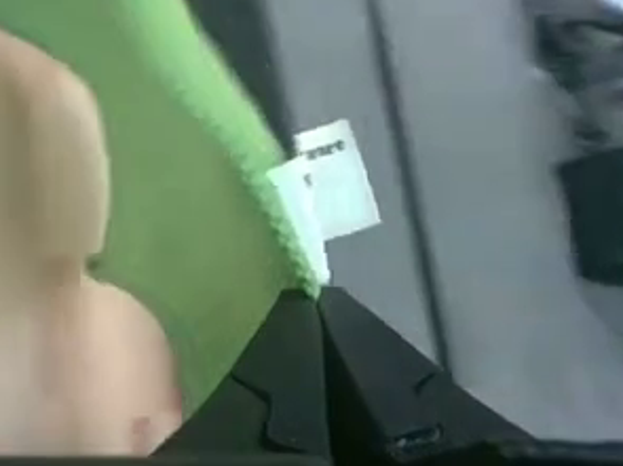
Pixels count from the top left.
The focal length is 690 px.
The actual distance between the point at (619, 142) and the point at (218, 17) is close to 2.4 meters.
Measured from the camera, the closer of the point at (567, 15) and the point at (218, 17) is the point at (218, 17).
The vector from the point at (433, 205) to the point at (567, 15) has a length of 1.4 meters.
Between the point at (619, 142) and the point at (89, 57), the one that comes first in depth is the point at (89, 57).
